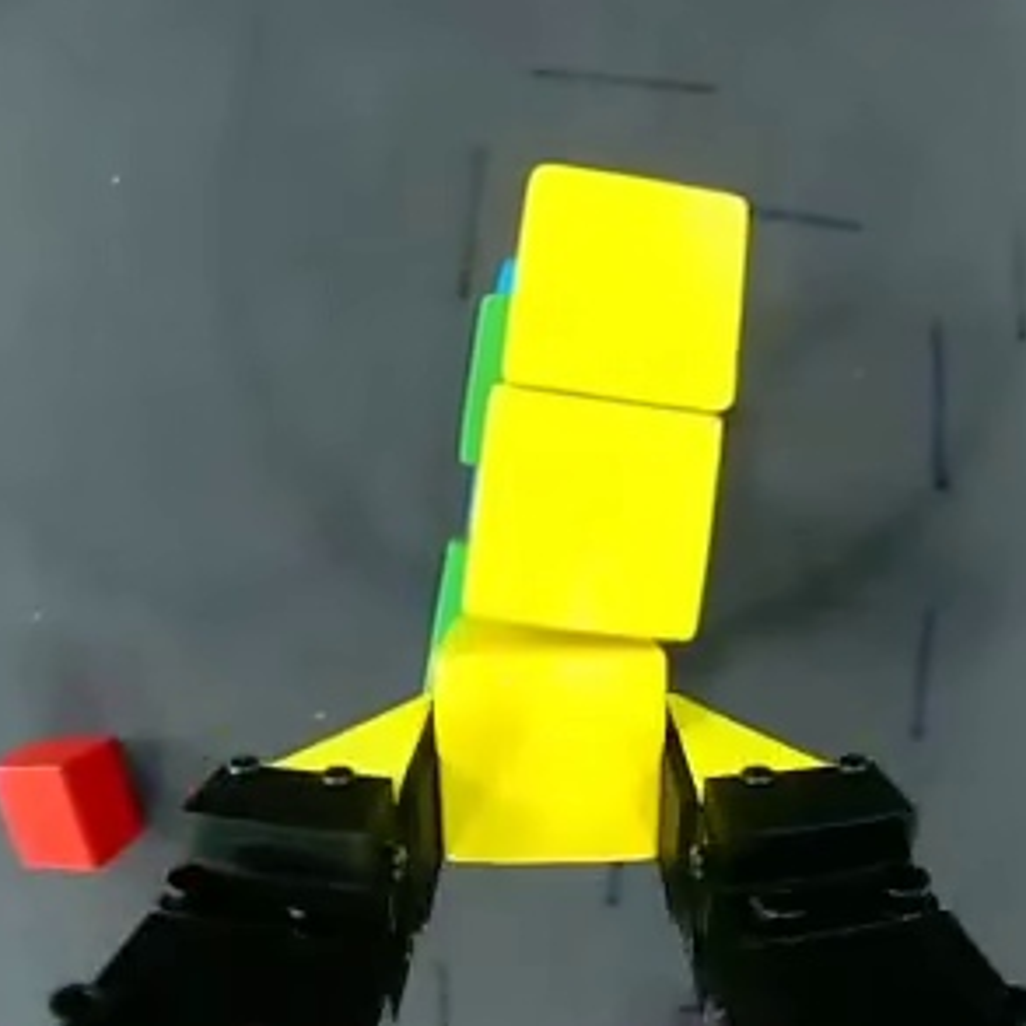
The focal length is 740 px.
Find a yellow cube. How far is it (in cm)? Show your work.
Position in the image: (628, 260)
Endpoints: (514, 271), (740, 304)
Span in pixels = √((740 − 514)² + (304 − 271)²) = 228 px
Actual span ≈ 3.0 cm
Distance from the camera = focal length × actual span ÷ span in pixels = 740 × 3.0 ÷ 228 = 9.7 cm
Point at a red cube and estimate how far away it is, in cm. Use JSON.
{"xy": [68, 793], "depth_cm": 13.8}
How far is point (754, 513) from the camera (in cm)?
18.1
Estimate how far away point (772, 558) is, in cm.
18.1
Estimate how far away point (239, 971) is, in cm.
5.1
